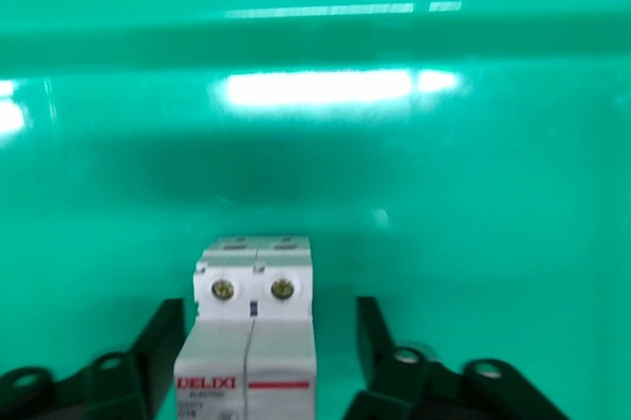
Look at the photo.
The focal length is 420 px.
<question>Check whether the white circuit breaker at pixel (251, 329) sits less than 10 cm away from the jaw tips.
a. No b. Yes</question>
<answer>b. Yes</answer>
